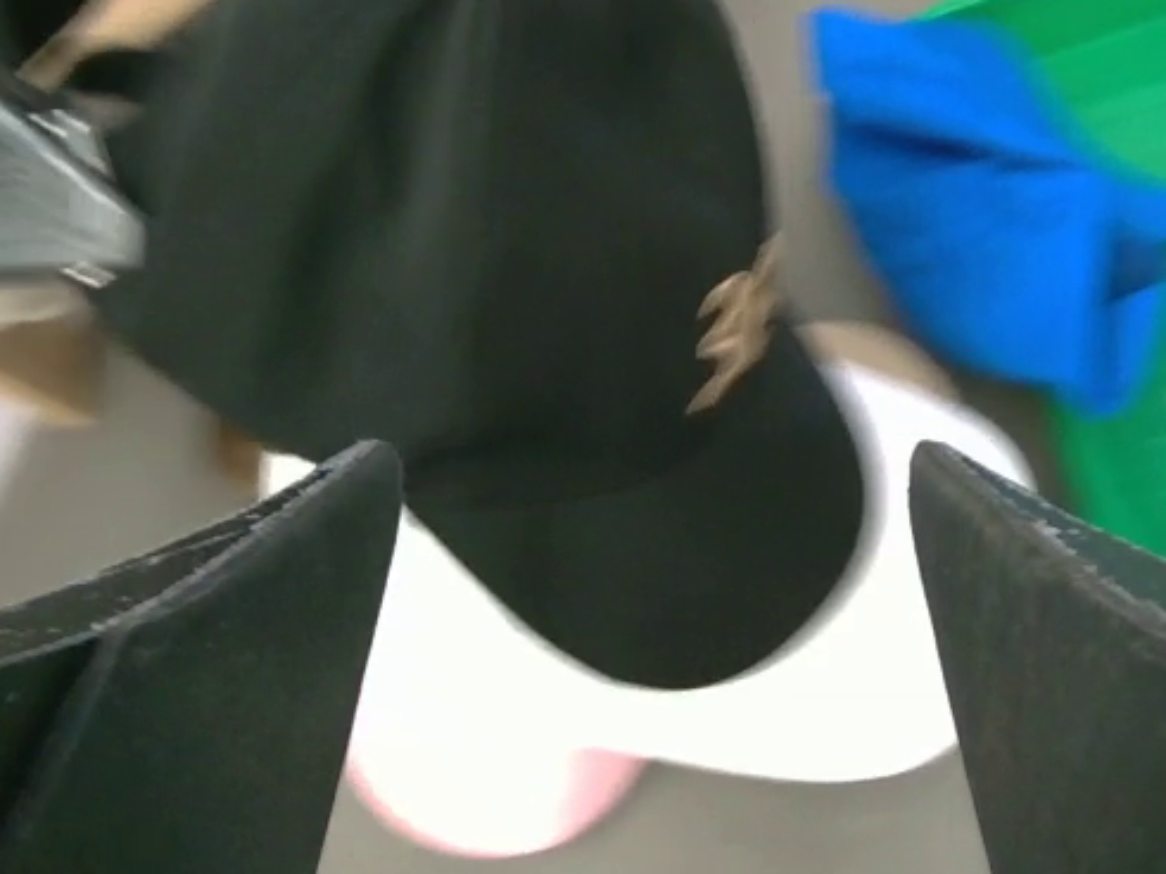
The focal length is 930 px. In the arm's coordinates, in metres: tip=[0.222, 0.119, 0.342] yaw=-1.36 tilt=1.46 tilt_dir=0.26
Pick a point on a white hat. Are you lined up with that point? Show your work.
White hat: at (867, 697)
Going straight down, the gripper lands at: (872, 712)
Gap right in the image ≈ -0.001 m
Gap up in the image ≈ 0.004 m
Image right, in the arm's axes = (cos(yaw), sin(yaw)) = (cos(-1.36), sin(-1.36)) = (0.209, -0.978)
Image up, in the arm's axes = (-sin(yaw), cos(yaw)) = (0.978, 0.209)
Move = gap right * image right + gap up * image up = -0.001 * (0.209, -0.978) + 0.004 * (0.978, 0.209) = (0.004, 0.002) m
New position = tip + move = (0.222, 0.119) + (0.004, 0.002) = (0.226, 0.121) m
Distance to move = sqrt(0.004^2 + 0.002^2) = 0.004 m
Lined up (within 0.02 m)? 0.004 < 0.02, so yes
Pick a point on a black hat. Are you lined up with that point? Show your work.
Black hat: at (464, 210)
Going straight down, the gripper lands at: (872, 712)
Gap right in the image ≈ -0.050 m
Gap up in the image ≈ 0.074 m
Image right, in the arm's axes = (cos(yaw), sin(yaw)) = (cos(-1.36), sin(-1.36)) = (0.209, -0.978)
Image up, in the arm's axes = (-sin(yaw), cos(yaw)) = (0.978, 0.209)
Move = gap right * image right + gap up * image up = -0.050 * (0.209, -0.978) + 0.074 * (0.978, 0.209) = (0.062, 0.064) m
New position = tip + move = (0.222, 0.119) + (0.062, 0.064) = (0.284, 0.183) m
Distance to move = sqrt(0.062^2 + 0.064^2) = 0.089 m
Lined up (within 0.02 m)? 0.089 >= 0.02, so no
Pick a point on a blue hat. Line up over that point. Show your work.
Blue hat: at (986, 198)
Going straight down, the gripper lands at: (872, 712)
Gap right in the image ≈ 0.073 m
Gap up in the image ≈ 0.204 m
Image right, in the arm's axes = (cos(yaw), sin(yaw)) = (cos(-1.36), sin(-1.36)) = (0.209, -0.978)
Image up, in the arm's axes = (-sin(yaw), cos(yaw)) = (0.978, 0.209)
Move = gap right * image right + gap up * image up = 0.073 * (0.209, -0.978) + 0.204 * (0.978, 0.209) = (0.215, -0.029) m
New position = tip + move = (0.222, 0.119) + (0.215, -0.029) = (0.437, 0.090) m
Distance to move = sqrt(0.215^2 + (-0.029)^2) = 0.217 m
Lined up to begin with (within 0.02 m)? 0.217 >= 0.02, so no
